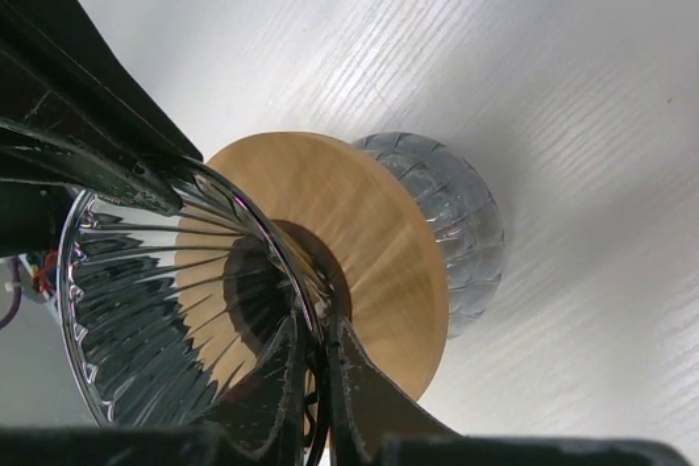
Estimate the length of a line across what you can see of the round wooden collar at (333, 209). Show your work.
Physical size ~ 9.2 cm
Edge pixels: (269, 133), (444, 341)
Apparent size = sqrt((444 - 269)**2 + (341 - 133)**2) = 272 px
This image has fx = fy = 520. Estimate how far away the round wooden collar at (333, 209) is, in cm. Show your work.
Distance = focal length * physical size / apparent size = 520 * 9.2 / 272 = 17.6 cm
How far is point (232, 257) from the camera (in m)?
0.189
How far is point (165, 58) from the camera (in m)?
0.346
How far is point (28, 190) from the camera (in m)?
0.422
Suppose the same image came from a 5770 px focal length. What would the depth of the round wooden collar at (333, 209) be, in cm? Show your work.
Distance = focal length * physical size / apparent size = 5770 * 9.2 / 272 = 195.2 cm
